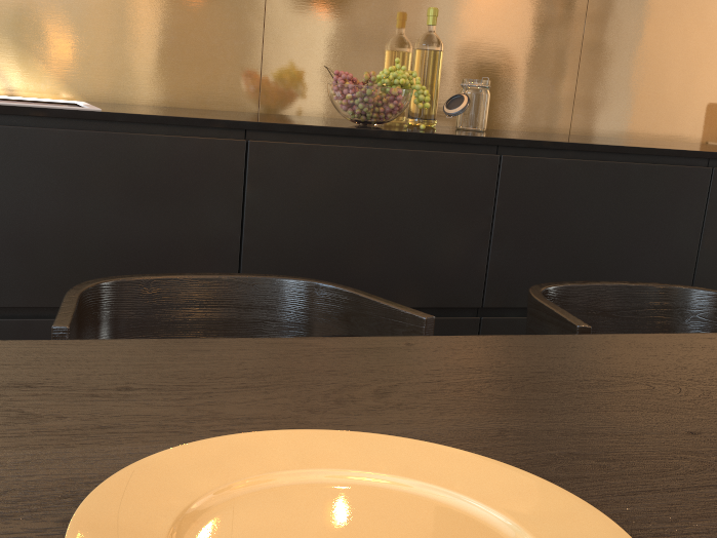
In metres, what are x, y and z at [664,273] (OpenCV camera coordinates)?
(0.81, 0.01, 2.46)

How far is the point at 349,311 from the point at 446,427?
60cm

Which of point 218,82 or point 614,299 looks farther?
point 218,82

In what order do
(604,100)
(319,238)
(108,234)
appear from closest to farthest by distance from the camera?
1. (108,234)
2. (319,238)
3. (604,100)

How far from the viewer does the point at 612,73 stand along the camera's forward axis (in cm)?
310

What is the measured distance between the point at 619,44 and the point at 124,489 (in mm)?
2836

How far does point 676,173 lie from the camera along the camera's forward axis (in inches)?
94.9

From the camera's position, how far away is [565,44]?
119 inches

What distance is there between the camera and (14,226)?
184cm

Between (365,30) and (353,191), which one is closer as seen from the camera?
(353,191)

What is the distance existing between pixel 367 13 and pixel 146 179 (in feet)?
3.66

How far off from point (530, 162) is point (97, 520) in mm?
1848

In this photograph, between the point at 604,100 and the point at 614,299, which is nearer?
the point at 614,299

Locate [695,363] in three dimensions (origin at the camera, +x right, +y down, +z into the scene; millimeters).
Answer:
(402, 114, 1107)

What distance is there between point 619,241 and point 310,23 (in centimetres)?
109

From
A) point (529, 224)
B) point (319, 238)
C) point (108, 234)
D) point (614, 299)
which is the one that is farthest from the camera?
point (529, 224)

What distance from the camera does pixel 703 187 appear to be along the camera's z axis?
245 cm

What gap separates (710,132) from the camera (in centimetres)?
329

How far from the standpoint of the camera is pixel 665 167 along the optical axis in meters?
2.39

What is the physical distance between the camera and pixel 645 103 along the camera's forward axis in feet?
10.4

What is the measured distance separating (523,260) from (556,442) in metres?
1.53

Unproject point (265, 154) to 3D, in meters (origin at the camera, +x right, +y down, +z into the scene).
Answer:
(-0.21, -0.25, 2.00)

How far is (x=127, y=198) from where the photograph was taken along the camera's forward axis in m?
1.92
